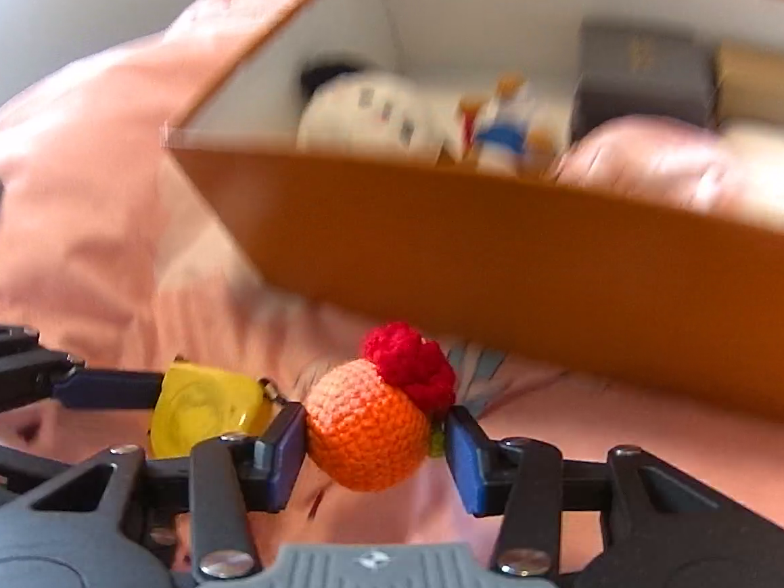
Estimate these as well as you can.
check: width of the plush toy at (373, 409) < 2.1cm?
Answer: no
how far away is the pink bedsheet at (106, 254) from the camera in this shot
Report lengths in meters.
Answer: Looks like 0.247m.
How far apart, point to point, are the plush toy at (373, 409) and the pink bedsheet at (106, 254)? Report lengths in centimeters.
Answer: It comes to 19.3cm.
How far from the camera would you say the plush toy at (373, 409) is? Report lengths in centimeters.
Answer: Estimated at 13.2cm.
